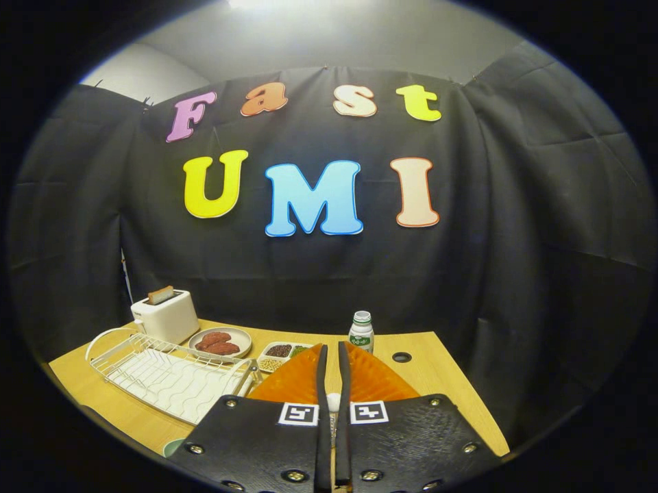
[INFO] depth at the white toaster seen at 165,316: 47.9 centimetres.
[INFO] line length the small bottle seen at 361,332 to the white toaster seen at 165,316: 53.3 centimetres.
[INFO] viewer distance to pixel 317,92: 72.3 centimetres.
[INFO] nearer item, pixel 171,226 vs the wooden table seen at 439,383: The wooden table seen at 439,383.
[INFO] which farther pixel 350,294 vs the small bottle seen at 361,332: Pixel 350,294.
[INFO] pixel 470,122 distance from lens: 63.9 centimetres.
[INFO] pixel 169,202 camera range: 76.4 centimetres.
